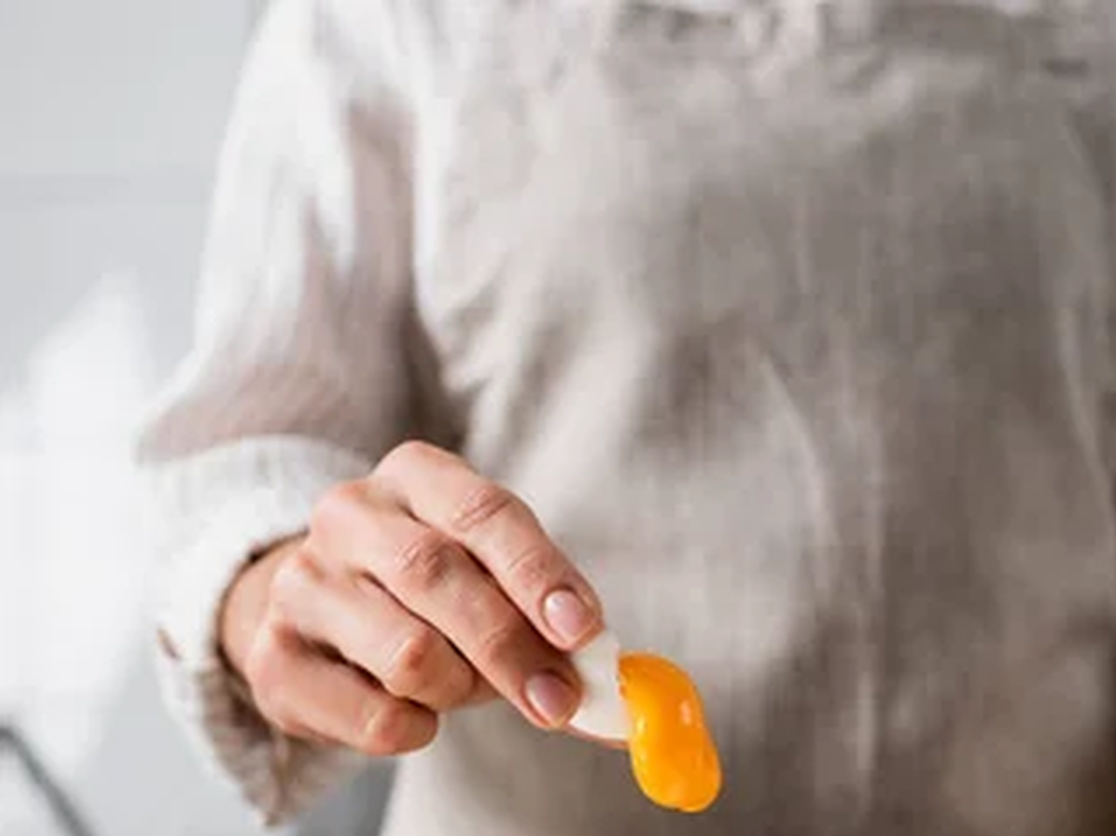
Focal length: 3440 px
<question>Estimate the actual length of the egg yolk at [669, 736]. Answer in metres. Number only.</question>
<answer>0.046</answer>
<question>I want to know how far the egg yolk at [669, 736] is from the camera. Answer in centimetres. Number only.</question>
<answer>93.8</answer>
